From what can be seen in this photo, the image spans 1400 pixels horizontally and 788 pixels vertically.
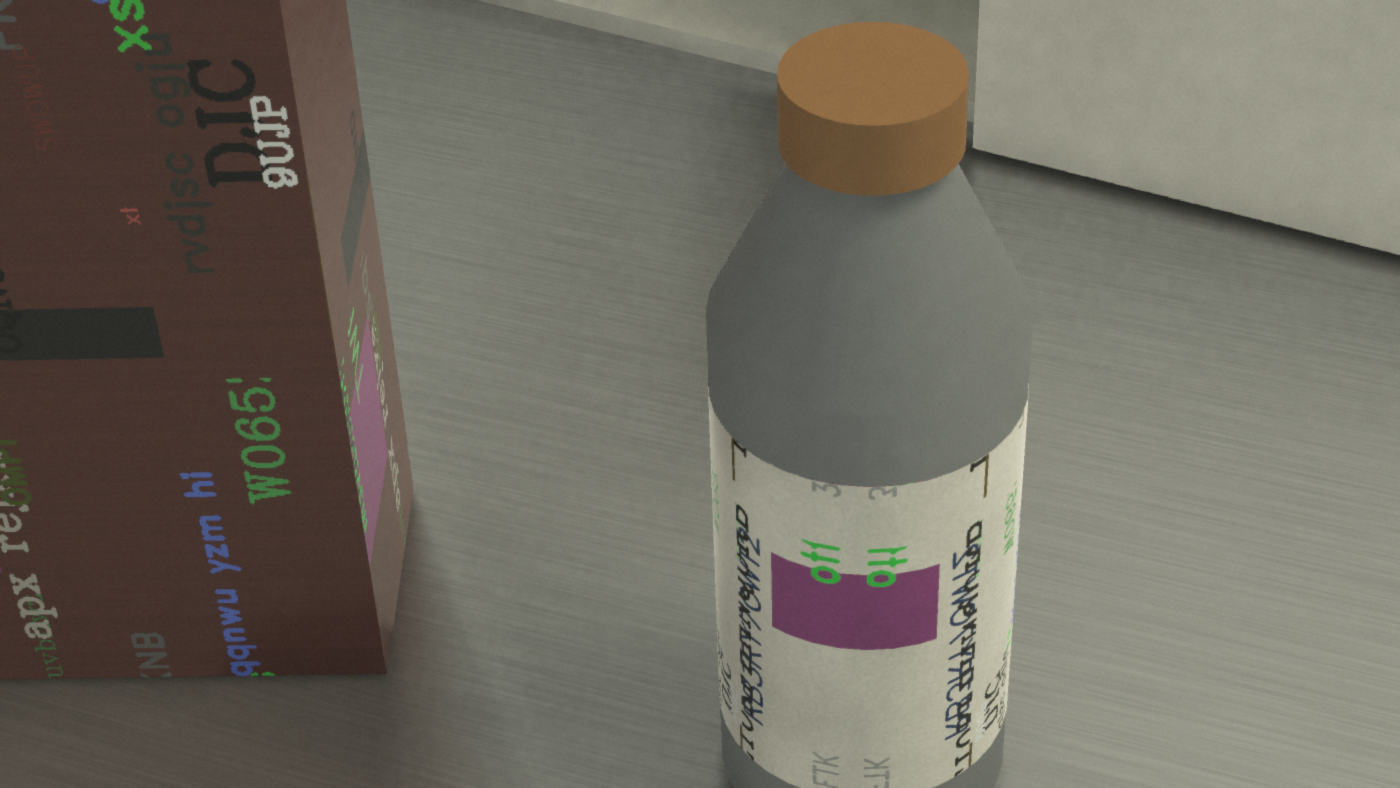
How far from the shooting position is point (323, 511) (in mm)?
478

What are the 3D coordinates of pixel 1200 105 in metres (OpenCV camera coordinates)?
(0.120, -0.069, 0.602)

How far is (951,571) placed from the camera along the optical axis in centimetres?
42.7

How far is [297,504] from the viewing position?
47.7 centimetres

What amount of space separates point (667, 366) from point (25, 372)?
17.0 centimetres

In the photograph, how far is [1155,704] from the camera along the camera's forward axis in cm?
49.5

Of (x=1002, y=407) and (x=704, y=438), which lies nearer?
(x=1002, y=407)

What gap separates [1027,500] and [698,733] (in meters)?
0.097

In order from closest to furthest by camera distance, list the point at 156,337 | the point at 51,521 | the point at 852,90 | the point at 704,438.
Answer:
the point at 852,90 < the point at 156,337 < the point at 51,521 < the point at 704,438

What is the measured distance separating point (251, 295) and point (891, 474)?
121 mm

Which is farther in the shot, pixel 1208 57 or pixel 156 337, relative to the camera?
pixel 1208 57

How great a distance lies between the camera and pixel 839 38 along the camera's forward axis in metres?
0.399

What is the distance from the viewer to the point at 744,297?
408mm

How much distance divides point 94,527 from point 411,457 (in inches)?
3.71

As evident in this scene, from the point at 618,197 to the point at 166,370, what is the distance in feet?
0.652

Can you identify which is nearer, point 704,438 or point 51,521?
point 51,521

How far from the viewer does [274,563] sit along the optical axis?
0.487 m

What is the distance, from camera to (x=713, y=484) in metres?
0.440

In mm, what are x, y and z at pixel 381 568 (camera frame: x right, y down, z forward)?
(-64, 35, 503)

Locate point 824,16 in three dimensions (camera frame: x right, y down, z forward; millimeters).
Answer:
(34, -104, 686)

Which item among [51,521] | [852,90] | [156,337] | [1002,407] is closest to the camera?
[852,90]

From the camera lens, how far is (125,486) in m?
0.475

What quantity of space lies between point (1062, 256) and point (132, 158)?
0.260 metres
